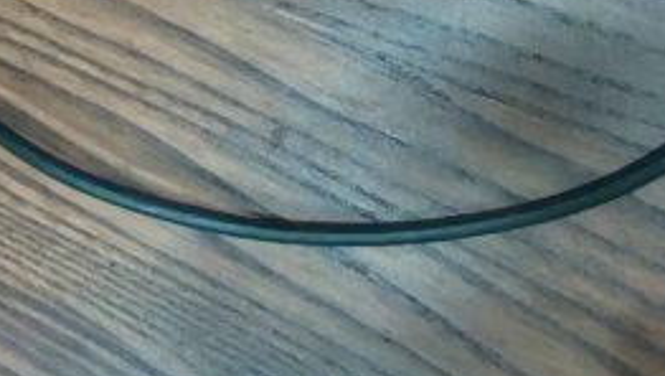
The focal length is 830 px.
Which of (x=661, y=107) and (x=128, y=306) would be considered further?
(x=128, y=306)

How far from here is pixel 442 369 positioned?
155 mm

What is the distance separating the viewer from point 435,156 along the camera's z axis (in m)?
0.152

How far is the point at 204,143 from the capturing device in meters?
0.162

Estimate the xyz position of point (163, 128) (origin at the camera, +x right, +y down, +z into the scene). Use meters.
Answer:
(-0.034, -0.012, 0.164)

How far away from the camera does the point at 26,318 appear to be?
0.570 ft

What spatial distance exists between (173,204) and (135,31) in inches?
1.41

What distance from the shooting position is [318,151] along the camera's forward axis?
0.515 ft

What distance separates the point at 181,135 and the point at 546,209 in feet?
0.233

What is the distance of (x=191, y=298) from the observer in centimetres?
16.5

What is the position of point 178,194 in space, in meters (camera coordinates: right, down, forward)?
(-0.030, 0.001, 0.164)

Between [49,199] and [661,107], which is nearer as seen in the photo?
[661,107]

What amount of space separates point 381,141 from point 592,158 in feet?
0.124

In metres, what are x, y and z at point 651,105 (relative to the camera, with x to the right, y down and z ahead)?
(0.056, -0.015, 0.143)

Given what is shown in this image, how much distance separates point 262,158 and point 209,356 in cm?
4.0

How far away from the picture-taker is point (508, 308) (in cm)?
15.2

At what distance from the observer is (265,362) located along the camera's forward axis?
0.163 metres

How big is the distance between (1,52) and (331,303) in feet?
0.283

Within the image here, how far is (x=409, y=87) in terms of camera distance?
152mm
